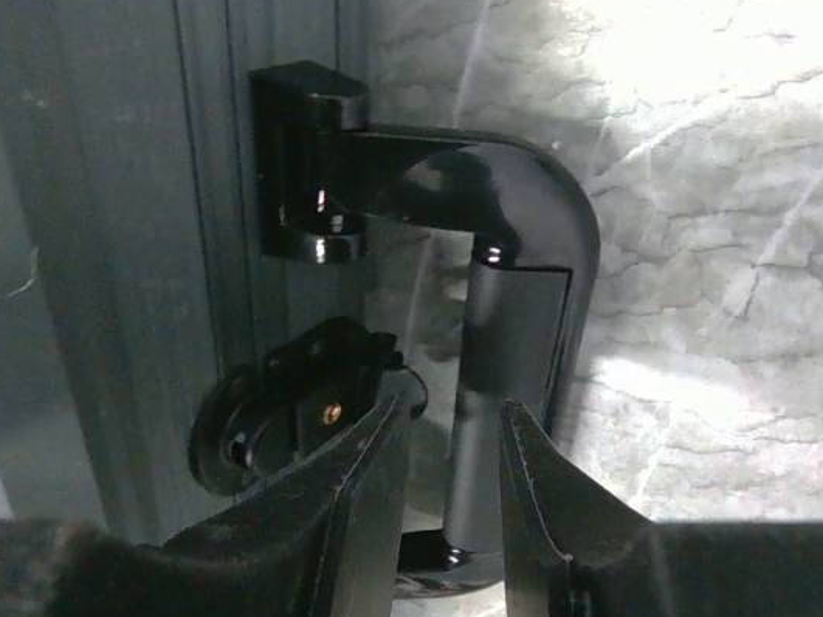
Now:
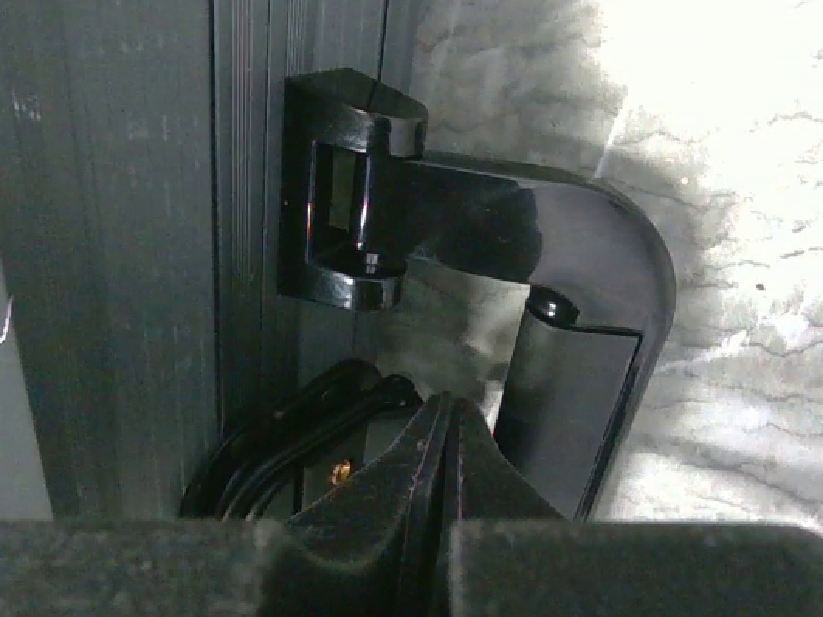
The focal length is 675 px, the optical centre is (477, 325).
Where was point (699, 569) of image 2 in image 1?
on the gripper
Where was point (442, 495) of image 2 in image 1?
on the gripper
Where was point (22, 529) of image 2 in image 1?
on the gripper
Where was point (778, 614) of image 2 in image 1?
on the gripper
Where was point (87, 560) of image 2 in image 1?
on the gripper
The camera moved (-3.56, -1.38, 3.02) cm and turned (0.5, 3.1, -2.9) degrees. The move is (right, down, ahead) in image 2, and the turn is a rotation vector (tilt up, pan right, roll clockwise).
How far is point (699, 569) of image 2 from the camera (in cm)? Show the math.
Same point in image 1: it moves with the camera, so can't triangulate
Estimated depth ≈ 3.2 cm
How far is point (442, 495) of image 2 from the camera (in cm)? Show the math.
Same point in image 1: it moves with the camera, so can't triangulate
Estimated depth ≈ 9.1 cm
